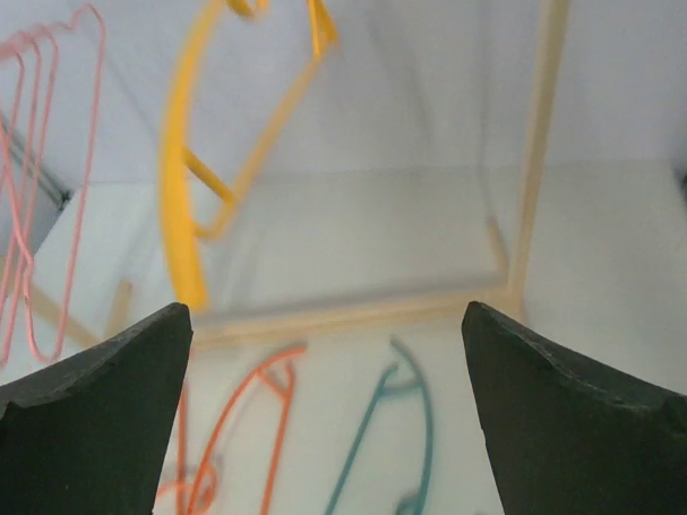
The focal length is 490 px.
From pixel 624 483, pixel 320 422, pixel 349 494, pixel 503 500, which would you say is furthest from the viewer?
pixel 320 422

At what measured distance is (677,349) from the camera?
58.1cm

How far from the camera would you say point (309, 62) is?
0.71 meters

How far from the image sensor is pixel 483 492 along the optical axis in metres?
0.53

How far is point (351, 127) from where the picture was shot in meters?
0.79

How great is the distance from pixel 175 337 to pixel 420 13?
61.4 cm

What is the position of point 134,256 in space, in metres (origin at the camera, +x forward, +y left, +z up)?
(0.850, 0.369, 0.002)

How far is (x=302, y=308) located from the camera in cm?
71.5

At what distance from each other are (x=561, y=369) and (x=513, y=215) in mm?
688

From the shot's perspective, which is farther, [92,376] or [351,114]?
[351,114]

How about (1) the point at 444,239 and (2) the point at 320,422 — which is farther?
(1) the point at 444,239

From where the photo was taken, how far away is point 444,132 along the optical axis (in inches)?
30.36

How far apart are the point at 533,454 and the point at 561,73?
68.4 cm

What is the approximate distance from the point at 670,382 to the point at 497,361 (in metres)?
0.57

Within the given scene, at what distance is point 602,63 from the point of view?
646 mm

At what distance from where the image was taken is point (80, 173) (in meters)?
1.00

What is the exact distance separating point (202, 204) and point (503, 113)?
0.54 meters

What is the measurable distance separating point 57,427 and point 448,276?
654mm

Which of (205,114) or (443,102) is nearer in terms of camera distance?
(443,102)

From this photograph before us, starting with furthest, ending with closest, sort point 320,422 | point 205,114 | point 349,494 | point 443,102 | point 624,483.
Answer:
point 205,114, point 443,102, point 320,422, point 349,494, point 624,483

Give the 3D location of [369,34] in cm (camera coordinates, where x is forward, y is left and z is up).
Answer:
(66.0, -3.5, 30.3)

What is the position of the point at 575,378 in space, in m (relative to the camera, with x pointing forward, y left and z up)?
(0.088, -0.042, -0.022)

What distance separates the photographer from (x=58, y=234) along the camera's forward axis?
92.4cm
